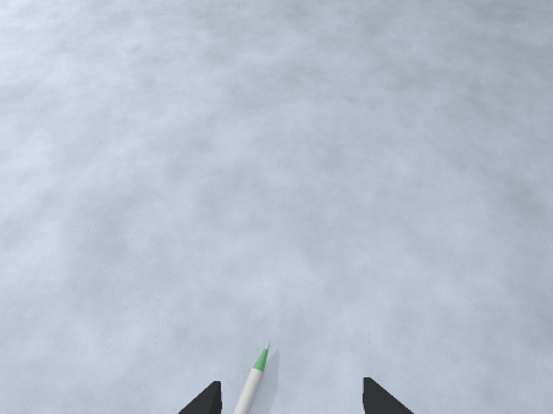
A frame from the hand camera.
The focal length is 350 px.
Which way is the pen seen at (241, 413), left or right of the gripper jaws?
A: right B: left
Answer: B
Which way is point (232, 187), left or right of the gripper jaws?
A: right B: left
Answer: B
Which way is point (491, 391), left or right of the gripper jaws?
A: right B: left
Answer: A
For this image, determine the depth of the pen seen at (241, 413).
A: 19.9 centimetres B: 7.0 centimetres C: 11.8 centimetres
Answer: A
